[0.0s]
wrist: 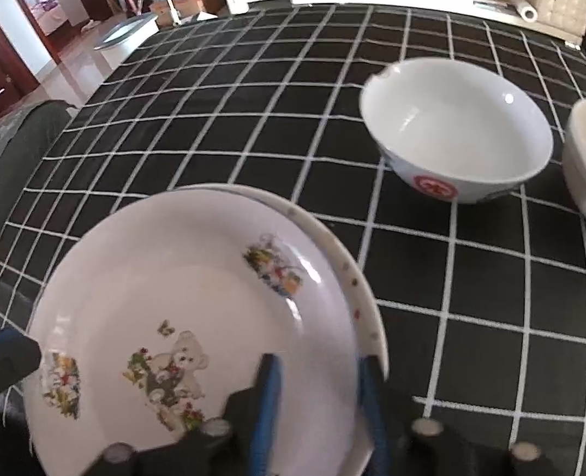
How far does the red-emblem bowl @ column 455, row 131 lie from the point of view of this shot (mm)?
Approx. 198 mm.
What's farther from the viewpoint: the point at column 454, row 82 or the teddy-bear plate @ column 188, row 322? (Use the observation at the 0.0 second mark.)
The point at column 454, row 82.
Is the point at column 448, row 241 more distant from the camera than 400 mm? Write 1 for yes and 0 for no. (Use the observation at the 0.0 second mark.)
0
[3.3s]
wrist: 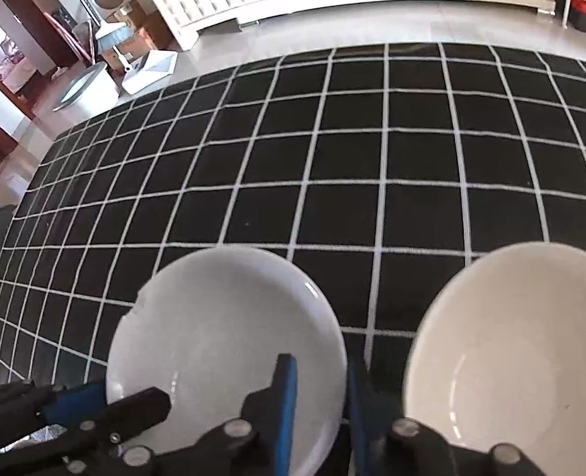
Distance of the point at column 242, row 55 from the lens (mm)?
Approx. 1224 mm.
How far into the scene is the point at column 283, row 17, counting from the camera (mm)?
Approx. 1301 mm.
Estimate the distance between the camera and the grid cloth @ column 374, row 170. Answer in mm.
Approx. 210 mm.
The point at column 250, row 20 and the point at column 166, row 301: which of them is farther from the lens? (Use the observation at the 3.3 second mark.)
The point at column 250, row 20.
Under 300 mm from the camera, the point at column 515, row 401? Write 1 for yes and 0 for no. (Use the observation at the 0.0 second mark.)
1
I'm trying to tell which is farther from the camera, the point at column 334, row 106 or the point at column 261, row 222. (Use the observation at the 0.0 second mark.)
The point at column 334, row 106.
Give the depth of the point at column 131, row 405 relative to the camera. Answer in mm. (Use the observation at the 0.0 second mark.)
Approx. 145 mm.
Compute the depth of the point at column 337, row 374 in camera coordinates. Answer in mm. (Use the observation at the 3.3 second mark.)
Approx. 109 mm.
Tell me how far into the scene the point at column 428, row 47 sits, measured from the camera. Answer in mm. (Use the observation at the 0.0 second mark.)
Approx. 297 mm.
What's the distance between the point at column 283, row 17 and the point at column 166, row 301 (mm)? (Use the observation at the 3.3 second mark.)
Approx. 1560 mm.
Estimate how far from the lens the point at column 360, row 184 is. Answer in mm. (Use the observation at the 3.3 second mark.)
Approx. 208 mm.
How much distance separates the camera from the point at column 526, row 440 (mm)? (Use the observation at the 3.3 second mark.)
Approx. 105 mm.
